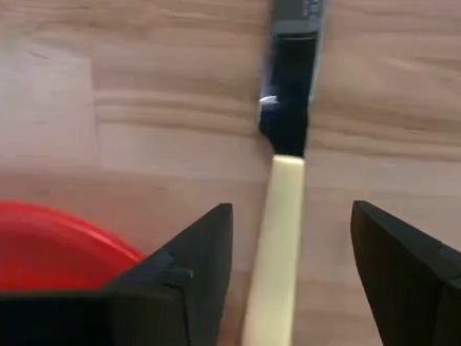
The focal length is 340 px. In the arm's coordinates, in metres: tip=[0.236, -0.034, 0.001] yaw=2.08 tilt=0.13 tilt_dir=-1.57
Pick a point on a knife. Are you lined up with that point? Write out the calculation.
Knife: pixel (277, 209)
Going straight down, the gripper lands at: (292, 202)
Error right in the picture ≈ -0.005 m
Error up in the picture ≈ -0.003 m
Picture right, in the arm's axes = (cos(yaw), sin(yaw)) = (cos(2.08), sin(2.08)) = (-0.487, 0.873)
Picture up, in the arm's axes = (-sin(yaw), cos(yaw)) = (-0.873, -0.487)
Move = error right × picture right + error up × picture up = -0.005 × (-0.487, 0.873) + (-0.003) × (-0.873, -0.487) = (0.005, -0.003) m
Goal = tip + move = (0.236, -0.034) + (0.005, -0.003) = (0.241, -0.037) m
Length of the move = √(0.005² + (-0.003)²) = 0.006 m
Lined up (within 0.02 m)? 0.006 < 0.02, so yes
